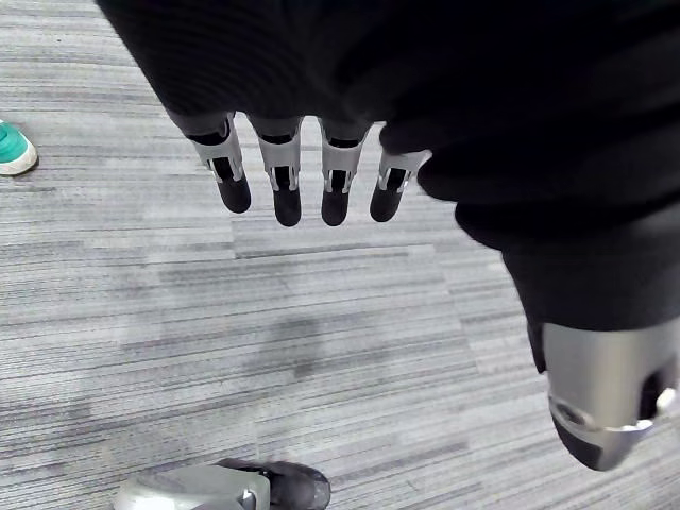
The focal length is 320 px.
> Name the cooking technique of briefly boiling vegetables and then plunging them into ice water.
blanching
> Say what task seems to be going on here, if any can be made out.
unclear; the hand is empty above the floor
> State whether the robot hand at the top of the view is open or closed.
open
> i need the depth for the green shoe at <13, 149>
approx. 559 millimetres
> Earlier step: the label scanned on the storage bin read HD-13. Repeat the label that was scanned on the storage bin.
HD-13
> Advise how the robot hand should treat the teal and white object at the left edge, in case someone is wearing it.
keep clear and don't grab it
